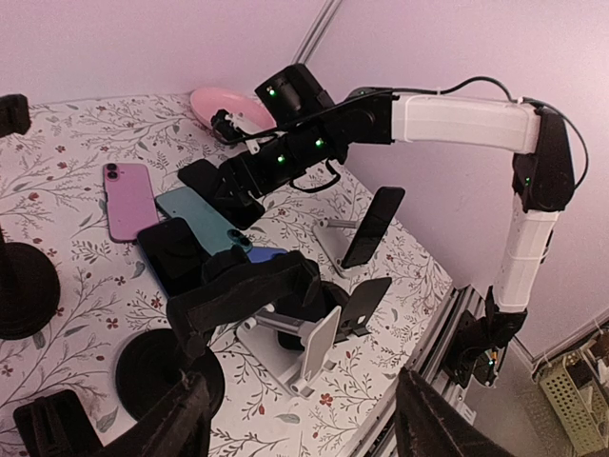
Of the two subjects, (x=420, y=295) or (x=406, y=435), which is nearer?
(x=406, y=435)

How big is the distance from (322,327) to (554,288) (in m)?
0.630

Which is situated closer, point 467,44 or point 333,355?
point 333,355

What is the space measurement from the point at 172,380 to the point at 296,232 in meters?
0.321

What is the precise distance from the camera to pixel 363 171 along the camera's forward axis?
82.6 centimetres

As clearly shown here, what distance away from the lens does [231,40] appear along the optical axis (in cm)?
64.3

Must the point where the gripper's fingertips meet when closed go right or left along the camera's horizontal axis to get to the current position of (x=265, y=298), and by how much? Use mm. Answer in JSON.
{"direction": "left", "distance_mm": 19}

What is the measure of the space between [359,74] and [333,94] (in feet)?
0.304

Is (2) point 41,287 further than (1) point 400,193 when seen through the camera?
No

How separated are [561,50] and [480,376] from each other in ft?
2.214

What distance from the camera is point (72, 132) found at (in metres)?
0.430

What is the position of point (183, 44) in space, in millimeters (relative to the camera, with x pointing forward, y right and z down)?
(567, -242, -368)

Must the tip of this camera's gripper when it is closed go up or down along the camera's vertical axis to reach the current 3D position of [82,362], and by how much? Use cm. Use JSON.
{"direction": "down", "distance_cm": 8.3}

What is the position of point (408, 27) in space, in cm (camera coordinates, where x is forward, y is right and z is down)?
(64.1, 25.3, -46.4)

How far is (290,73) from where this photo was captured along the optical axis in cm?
35.1

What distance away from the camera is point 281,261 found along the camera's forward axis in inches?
6.50

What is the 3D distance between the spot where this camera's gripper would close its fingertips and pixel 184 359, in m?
0.245

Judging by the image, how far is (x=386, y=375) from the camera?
42.0 centimetres

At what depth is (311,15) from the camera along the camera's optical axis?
730 millimetres

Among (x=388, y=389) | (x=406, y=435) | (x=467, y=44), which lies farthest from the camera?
(x=467, y=44)

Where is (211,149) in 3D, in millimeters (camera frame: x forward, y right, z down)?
(578, -167, -138)

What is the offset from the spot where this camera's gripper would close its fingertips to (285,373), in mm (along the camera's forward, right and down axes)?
(256, -18, 122)

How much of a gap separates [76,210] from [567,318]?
98.0cm

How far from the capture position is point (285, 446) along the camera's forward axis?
29.1cm

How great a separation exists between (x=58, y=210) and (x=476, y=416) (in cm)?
70.8

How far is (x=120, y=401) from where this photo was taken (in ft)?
0.800

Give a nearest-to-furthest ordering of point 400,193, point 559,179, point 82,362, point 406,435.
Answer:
point 406,435 → point 82,362 → point 559,179 → point 400,193
